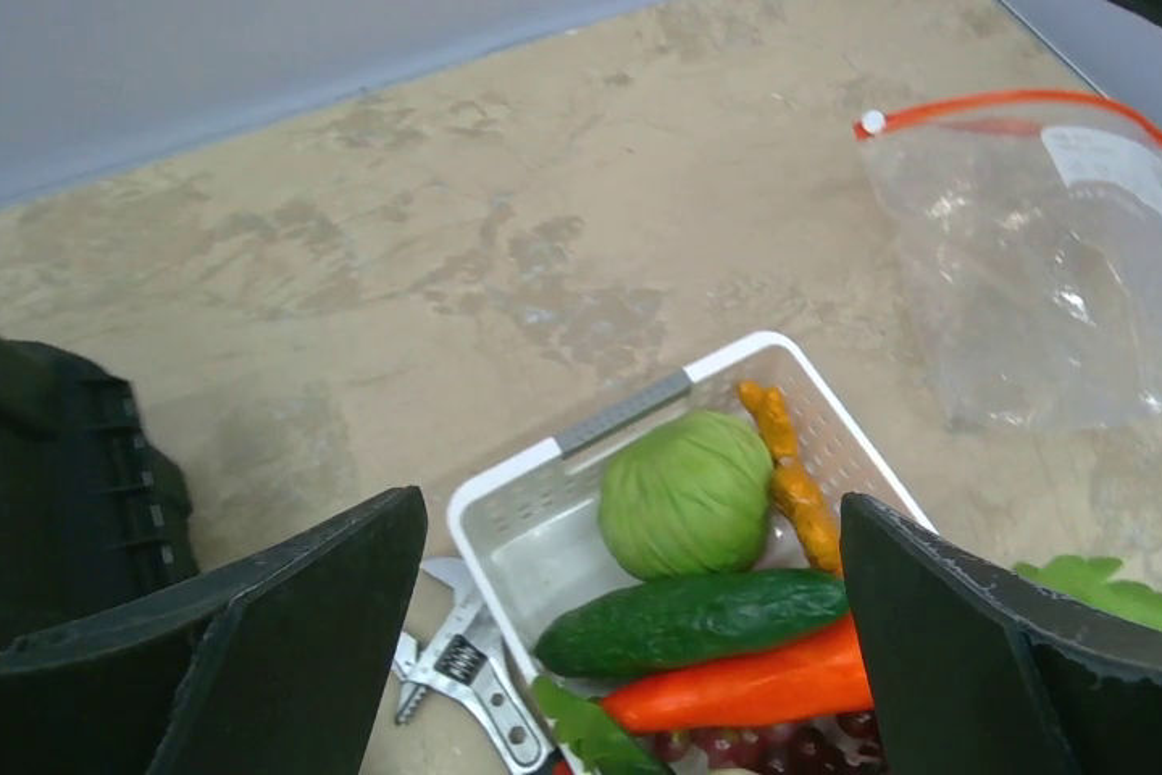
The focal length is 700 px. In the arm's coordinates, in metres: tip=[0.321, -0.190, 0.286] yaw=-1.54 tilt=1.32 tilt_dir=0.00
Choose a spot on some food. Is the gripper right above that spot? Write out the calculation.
Food: pixel (672, 622)
Where the gripper would land: (606, 642)
Offset right in the picture ≈ 0.029 m
Offset up in the picture ≈ 0.006 m
Picture right, in the arm's axes = (cos(yaw), sin(yaw)) = (cos(-1.54), sin(-1.54)) = (0.031, -1.000)
Picture up, in the arm's axes = (-sin(yaw), cos(yaw)) = (1.000, 0.031)
Move = offset right × picture right + offset up × picture up = 0.029 × (0.031, -1.000) + 0.006 × (1.000, 0.031) = (0.007, -0.029) m
Target = tip + move = (0.321, -0.190) + (0.007, -0.029) = (0.328, -0.219) m
Distance to move = √(0.007² + (-0.029)²) = 0.030 m
Lined up (within 0.02 m)? 0.030 ≥ 0.02, so no
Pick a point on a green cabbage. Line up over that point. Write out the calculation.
Green cabbage: pixel (686, 477)
Where the gripper would land: (606, 642)
Offset right in the picture ≈ 0.036 m
Offset up in the picture ≈ 0.073 m
Picture right, in the arm's axes = (cos(yaw), sin(yaw)) = (cos(-1.54), sin(-1.54)) = (0.031, -1.000)
Picture up, in the arm's axes = (-sin(yaw), cos(yaw)) = (1.000, 0.031)
Move = offset right × picture right + offset up × picture up = 0.036 × (0.031, -1.000) + 0.073 × (1.000, 0.031) = (0.074, -0.034) m
Target = tip + move = (0.321, -0.190) + (0.074, -0.034) = (0.395, -0.224) m
Distance to move = √(0.074² + (-0.034)²) = 0.081 m
Lined up before the move (within 0.02 m)? 0.081 ≥ 0.02, so no
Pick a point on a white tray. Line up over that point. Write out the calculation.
White tray: pixel (525, 509)
Where the gripper would land: (606, 642)
Offset right in the picture ≈ -0.047 m
Offset up in the picture ≈ 0.072 m
Picture right, in the arm's axes = (cos(yaw), sin(yaw)) = (cos(-1.54), sin(-1.54)) = (0.031, -1.000)
Picture up, in the arm's axes = (-sin(yaw), cos(yaw)) = (1.000, 0.031)
Move = offset right × picture right + offset up × picture up = -0.047 × (0.031, -1.000) + 0.072 × (1.000, 0.031) = (0.071, 0.049) m
Target = tip + move = (0.321, -0.190) + (0.071, 0.049) = (0.392, -0.141) m
Distance to move = √(0.071² + 0.049²) = 0.086 m
Lined up before the move (within 0.02 m)? 0.086 ≥ 0.02, so no
